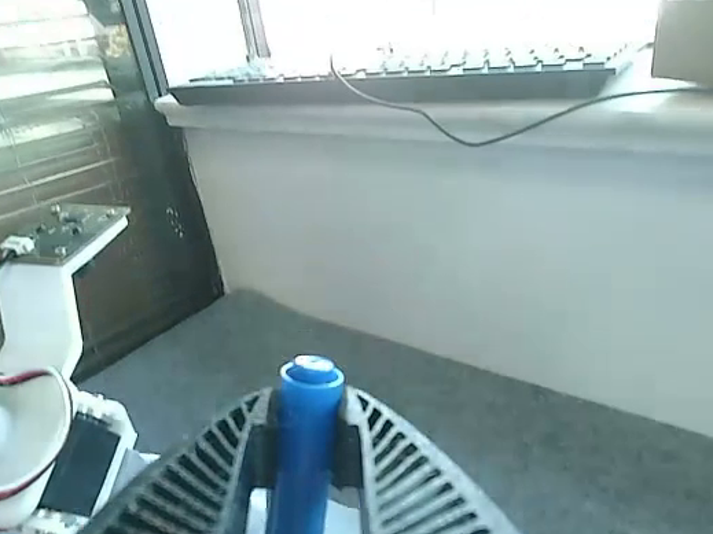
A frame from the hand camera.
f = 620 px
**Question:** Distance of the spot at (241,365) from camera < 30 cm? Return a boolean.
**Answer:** False

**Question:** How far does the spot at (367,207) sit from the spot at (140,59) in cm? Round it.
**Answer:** Roughly 34 cm

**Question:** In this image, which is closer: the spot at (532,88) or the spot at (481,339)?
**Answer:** The spot at (532,88)

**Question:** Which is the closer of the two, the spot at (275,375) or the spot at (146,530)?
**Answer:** The spot at (146,530)

